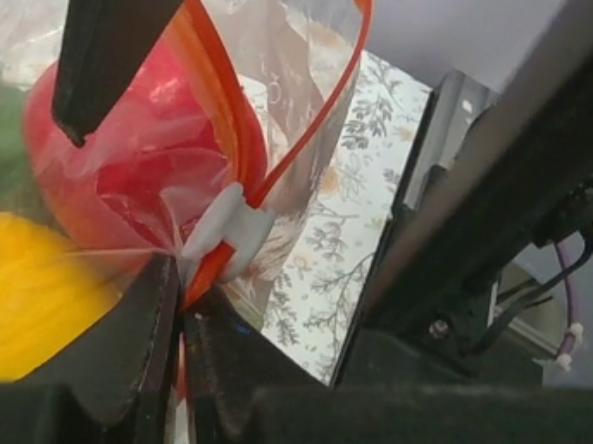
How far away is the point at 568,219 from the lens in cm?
42.6

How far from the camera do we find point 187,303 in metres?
0.112

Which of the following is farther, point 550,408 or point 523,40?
point 523,40

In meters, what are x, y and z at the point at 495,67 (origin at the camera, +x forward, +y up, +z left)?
(0.739, 0.162, -0.205)

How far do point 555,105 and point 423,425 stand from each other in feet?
0.193

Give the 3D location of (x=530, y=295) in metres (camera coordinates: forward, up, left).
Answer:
(0.530, -0.053, -0.168)

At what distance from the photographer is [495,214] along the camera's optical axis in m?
0.091

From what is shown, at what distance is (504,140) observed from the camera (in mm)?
89

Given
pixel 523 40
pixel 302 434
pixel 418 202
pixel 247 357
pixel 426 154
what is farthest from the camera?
pixel 523 40

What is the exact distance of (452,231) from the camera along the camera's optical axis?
9.4 centimetres

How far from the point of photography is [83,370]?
8.0cm

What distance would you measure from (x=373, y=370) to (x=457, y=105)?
369 millimetres

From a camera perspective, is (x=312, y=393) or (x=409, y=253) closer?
(x=312, y=393)

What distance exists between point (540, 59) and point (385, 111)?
548mm

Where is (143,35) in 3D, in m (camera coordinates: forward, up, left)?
(0.109, 0.031, 0.025)

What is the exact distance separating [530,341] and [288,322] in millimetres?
190

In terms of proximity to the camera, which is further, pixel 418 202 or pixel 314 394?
pixel 418 202

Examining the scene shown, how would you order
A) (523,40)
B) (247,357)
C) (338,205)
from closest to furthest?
(247,357), (338,205), (523,40)

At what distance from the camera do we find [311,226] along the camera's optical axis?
48.6cm

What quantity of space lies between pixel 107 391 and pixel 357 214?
452mm

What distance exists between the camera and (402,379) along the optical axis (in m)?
0.430

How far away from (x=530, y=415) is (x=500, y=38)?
2.425 feet

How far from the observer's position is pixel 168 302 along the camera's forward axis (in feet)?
0.361
